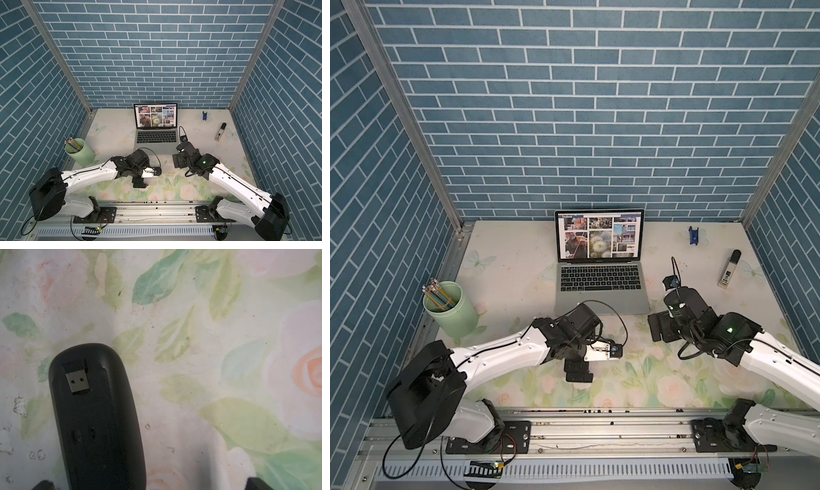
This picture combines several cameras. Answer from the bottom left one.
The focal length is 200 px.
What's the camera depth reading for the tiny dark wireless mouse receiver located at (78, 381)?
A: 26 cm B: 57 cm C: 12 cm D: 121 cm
C: 12 cm

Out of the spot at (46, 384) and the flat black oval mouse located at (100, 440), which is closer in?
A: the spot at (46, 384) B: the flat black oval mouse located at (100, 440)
B: the flat black oval mouse located at (100, 440)

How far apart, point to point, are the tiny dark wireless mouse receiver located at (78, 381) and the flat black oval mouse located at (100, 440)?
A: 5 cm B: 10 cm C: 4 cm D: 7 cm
C: 4 cm

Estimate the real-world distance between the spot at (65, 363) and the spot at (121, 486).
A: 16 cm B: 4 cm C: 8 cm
C: 8 cm

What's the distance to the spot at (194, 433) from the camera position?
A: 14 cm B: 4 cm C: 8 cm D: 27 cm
A: 14 cm

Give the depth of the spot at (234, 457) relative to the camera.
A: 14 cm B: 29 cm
A: 14 cm

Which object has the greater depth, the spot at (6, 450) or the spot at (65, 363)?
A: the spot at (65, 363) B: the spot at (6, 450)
B: the spot at (6, 450)

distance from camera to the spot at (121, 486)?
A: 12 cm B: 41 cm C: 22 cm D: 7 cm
A: 12 cm

